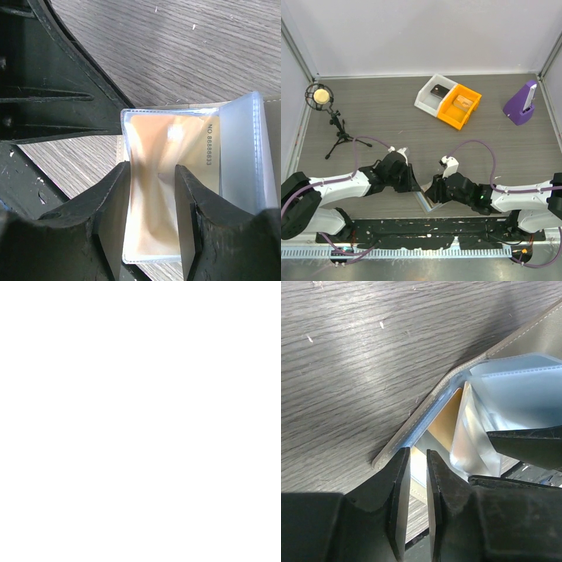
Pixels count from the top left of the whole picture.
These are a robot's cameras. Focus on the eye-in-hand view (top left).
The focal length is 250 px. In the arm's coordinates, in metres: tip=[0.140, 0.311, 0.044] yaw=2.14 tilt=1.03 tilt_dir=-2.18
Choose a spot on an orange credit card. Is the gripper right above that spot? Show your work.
Orange credit card: pixel (169, 143)
Where the gripper would land: (154, 169)
Offset right in the image ≈ 0.008 m
Offset up in the image ≈ 0.016 m
Image right, in the arm's axes = (cos(yaw), sin(yaw)) = (cos(2.14), sin(2.14)) = (-0.539, 0.842)
Image up, in the arm's axes = (-sin(yaw), cos(yaw)) = (-0.842, -0.539)
Move = offset right · image right + offset up · image up = 0.008 · (-0.539, 0.842) + 0.016 · (-0.842, -0.539) = (-0.018, -0.002) m
Target = tip + move = (0.140, 0.311) + (-0.018, -0.002) = (0.122, 0.309) m
Distance to move = √((-0.018)² + (-0.002)²) = 0.018 m
Lined up (within 0.02 m)? 0.018 < 0.02, so yes
